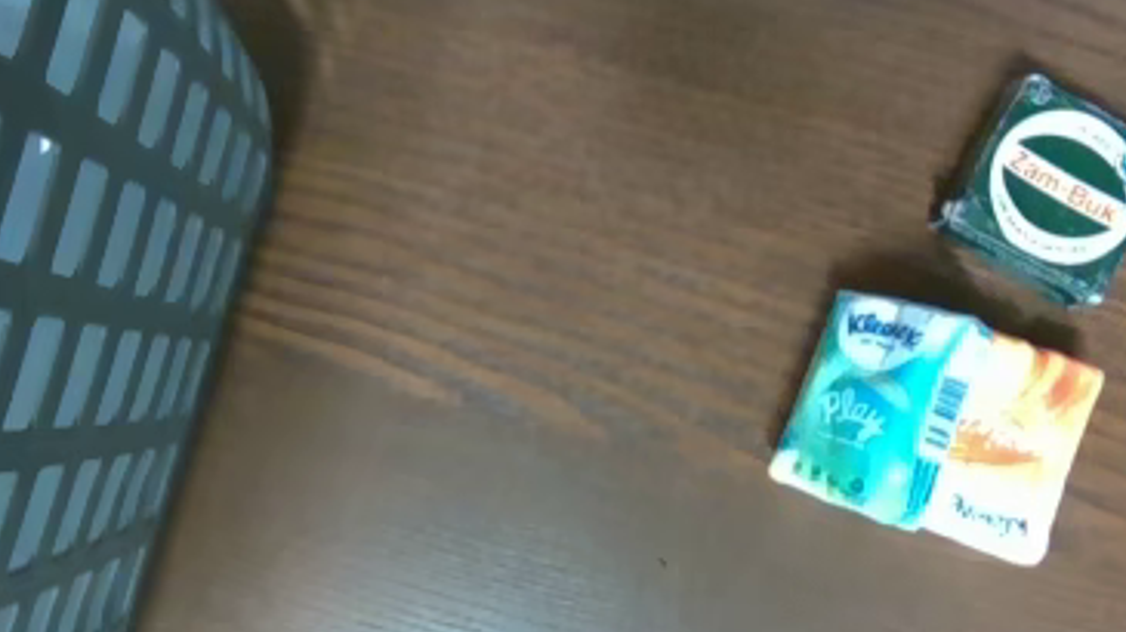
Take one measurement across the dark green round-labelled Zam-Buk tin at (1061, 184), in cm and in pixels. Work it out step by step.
Physical span ≈ 6.6 cm
Opposite edges: (1012, 270), (1103, 112)
Span in the image = √((1103 − 1012)² + (270 − 112)²) = 182 px
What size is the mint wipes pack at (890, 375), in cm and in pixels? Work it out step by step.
Physical span ≈ 7.3 cm
Opposite edges: (842, 504), (917, 305)
Span in the image = √((917 − 842)² + (504 − 305)²) = 213 px
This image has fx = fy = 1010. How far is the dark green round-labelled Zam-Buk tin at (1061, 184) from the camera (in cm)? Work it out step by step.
Distance = focal length × physical span / span in the image = 1010 × 6.6 / 182 = 36.6 cm
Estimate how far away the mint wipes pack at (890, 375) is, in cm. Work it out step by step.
Distance = focal length × physical span / span in the image = 1010 × 7.3 / 213 = 34.6 cm
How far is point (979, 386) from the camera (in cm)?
34.8
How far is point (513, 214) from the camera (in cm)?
38.6
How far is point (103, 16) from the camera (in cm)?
21.8
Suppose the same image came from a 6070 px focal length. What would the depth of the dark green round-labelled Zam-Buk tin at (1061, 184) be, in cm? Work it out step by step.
Distance = focal length × physical span / span in the image = 6070 × 6.6 / 182 = 220.1 cm
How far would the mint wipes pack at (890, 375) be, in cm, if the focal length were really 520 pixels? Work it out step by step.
Distance = focal length × physical span / span in the image = 520 × 7.3 / 213 = 17.8 cm
